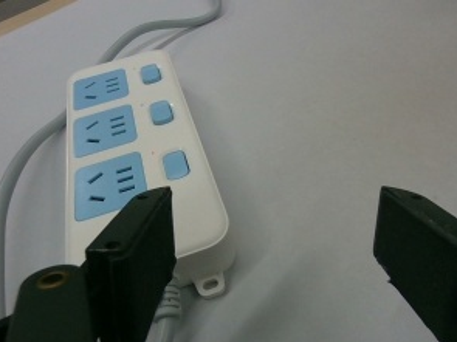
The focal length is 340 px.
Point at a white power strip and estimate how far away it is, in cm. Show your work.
Pixel: (135, 146)
Edge pixels: (67, 174), (211, 174)
Size in the image = 211 - 67 = 144 px
Real size ~ 7.4 cm
Depth = focal length * real size / size in the image = 340 * 7.4 / 144 = 17.5 cm
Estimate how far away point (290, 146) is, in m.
0.208
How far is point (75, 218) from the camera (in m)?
0.152
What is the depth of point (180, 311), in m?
0.141
